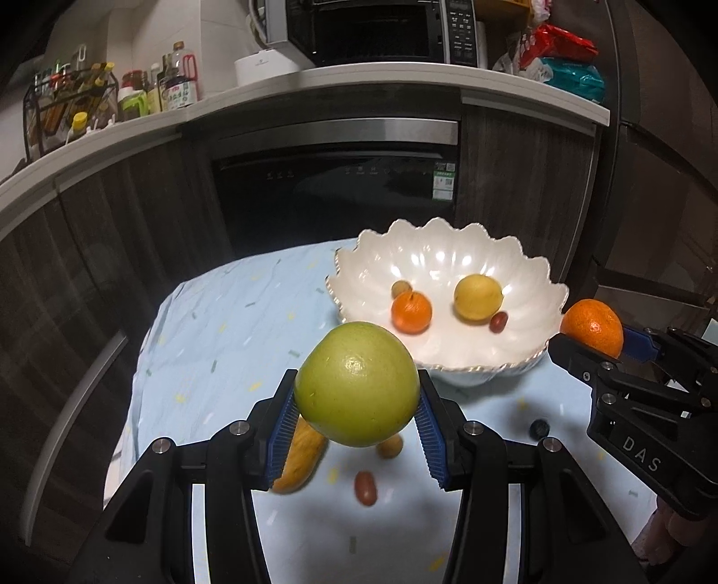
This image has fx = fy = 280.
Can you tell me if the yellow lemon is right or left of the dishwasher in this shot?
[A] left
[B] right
B
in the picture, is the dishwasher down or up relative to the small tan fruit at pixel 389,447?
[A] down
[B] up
B
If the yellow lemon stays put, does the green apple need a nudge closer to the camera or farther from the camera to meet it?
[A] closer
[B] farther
B
